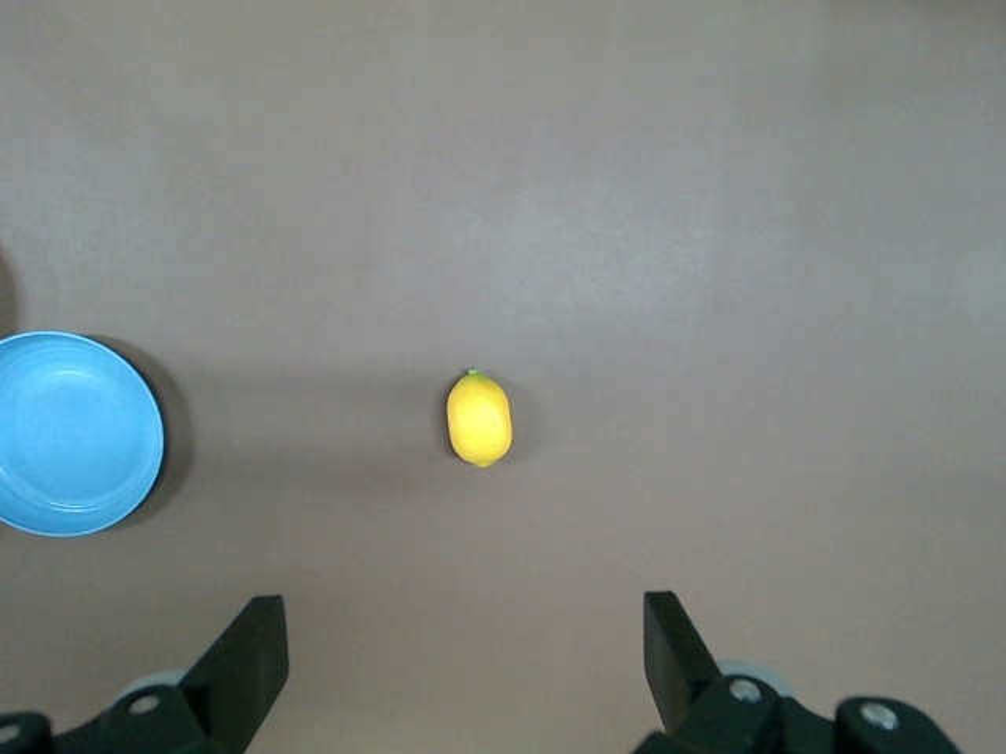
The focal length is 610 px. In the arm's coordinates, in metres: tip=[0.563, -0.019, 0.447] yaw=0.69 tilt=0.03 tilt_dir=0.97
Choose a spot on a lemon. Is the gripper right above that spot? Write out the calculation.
Lemon: pixel (480, 428)
Going straight down, the gripper lands at: (478, 399)
Error right in the image ≈ 0.000 m
Error up in the image ≈ -0.025 m
Image right, in the arm's axes = (cos(yaw), sin(yaw)) = (cos(0.69), sin(0.69)) = (0.771, 0.637)
Image up, in the arm's axes = (-sin(yaw), cos(yaw)) = (-0.637, 0.771)
Move = error right * image right + error up * image up = 0.000 * (0.771, 0.637) + (-0.025) * (-0.637, 0.771) = (0.016, -0.019) m
Goal = tip + move = (0.563, -0.019) + (0.016, -0.019) = (0.579, -0.038) m
Distance to move = sqrt(0.016^2 + (-0.019)^2) = 0.025 m
Lined up (within 0.02 m)? 0.025 >= 0.02, so no
